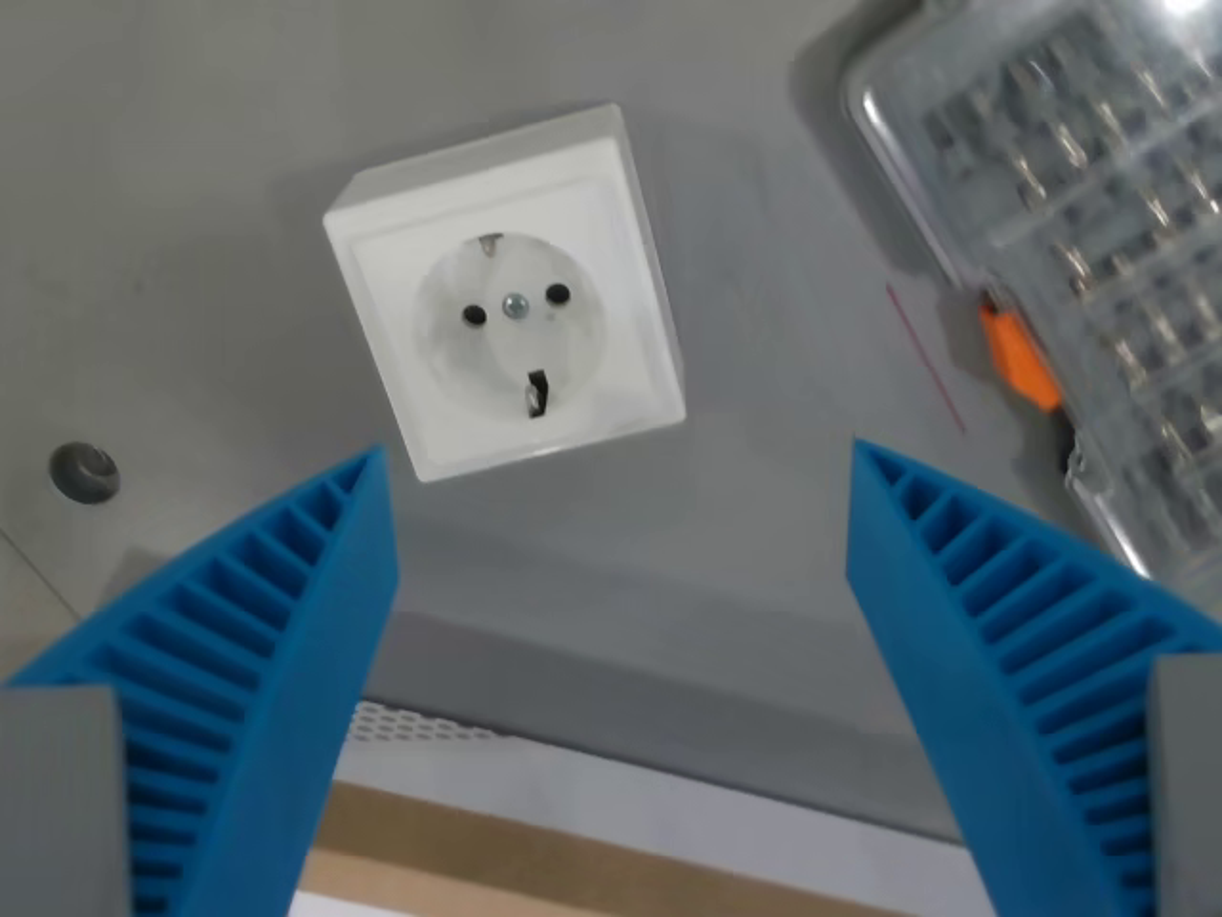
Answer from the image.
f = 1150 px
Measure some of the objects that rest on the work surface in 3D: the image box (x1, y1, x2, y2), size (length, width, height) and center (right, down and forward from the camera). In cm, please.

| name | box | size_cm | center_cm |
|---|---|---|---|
| white power socket | [325, 105, 685, 481] | [6.2, 6.1, 5.0] | [-2.0, -3.9, 25.8] |

